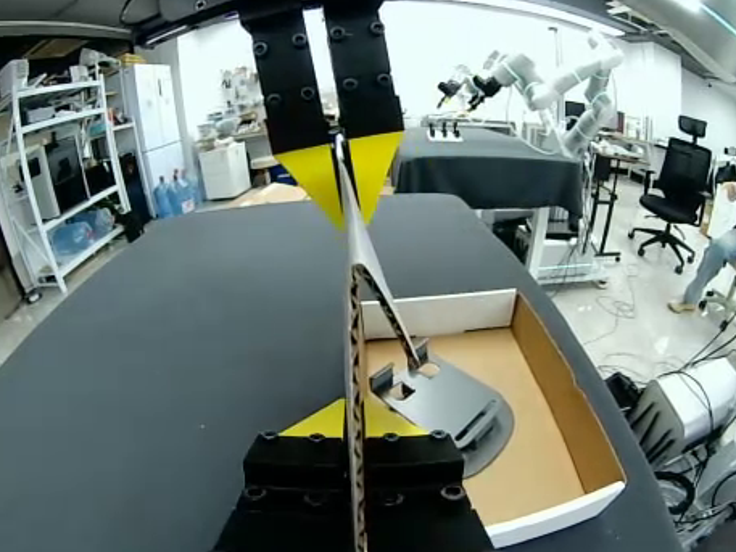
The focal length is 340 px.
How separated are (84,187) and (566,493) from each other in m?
3.593

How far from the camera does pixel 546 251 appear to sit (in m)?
1.554

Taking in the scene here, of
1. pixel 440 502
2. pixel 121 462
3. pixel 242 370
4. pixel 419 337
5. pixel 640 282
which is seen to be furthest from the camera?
pixel 640 282

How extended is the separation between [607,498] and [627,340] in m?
1.669

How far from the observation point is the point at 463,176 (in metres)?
1.154

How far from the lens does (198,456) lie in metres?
0.189

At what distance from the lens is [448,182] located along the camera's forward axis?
116.6 centimetres

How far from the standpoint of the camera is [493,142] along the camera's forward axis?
57.23 inches

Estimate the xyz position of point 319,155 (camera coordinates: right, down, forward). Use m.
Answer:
(-0.019, -0.047, 0.127)

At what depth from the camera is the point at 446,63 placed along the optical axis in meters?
4.024

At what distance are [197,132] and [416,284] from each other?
4768 mm

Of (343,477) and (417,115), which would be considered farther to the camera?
(417,115)

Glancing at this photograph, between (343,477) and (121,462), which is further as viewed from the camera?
(121,462)

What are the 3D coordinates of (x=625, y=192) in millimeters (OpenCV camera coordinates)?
(3715, -1206, 3757)

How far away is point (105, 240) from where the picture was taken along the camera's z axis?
2.565 m

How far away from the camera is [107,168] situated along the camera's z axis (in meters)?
2.621

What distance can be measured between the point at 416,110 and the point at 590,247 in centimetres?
357.8

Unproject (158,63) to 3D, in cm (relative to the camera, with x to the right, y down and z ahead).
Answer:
(-287.3, -299.1, 338.5)

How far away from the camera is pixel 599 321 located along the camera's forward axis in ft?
4.778

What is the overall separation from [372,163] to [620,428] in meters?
0.249

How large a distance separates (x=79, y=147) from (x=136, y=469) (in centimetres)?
355.2

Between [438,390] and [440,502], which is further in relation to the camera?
[438,390]

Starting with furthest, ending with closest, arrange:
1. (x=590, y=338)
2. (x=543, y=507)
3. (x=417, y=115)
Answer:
(x=417, y=115)
(x=590, y=338)
(x=543, y=507)
